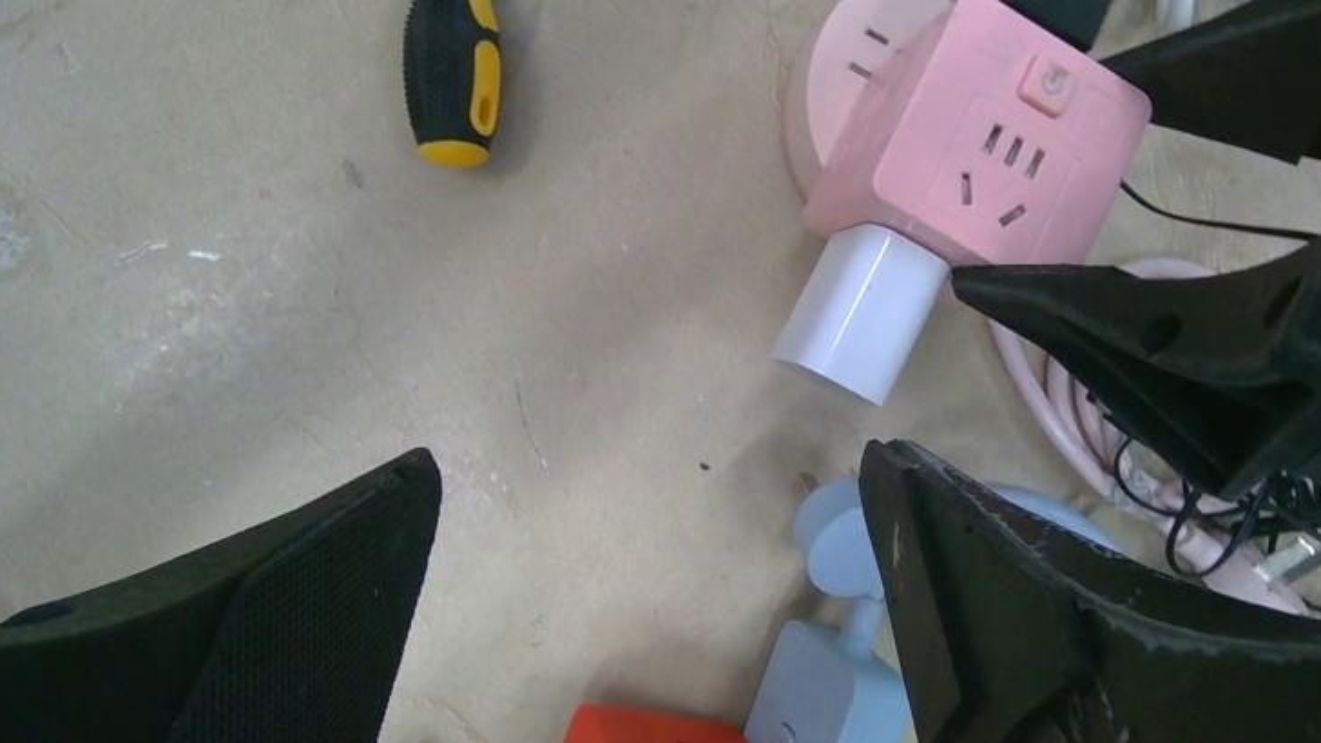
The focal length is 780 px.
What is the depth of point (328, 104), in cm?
25.2
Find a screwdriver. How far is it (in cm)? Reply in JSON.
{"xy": [452, 24], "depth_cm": 22.8}
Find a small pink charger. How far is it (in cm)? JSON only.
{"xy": [963, 129], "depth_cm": 19.0}
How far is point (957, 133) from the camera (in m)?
0.190
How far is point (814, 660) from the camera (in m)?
0.246
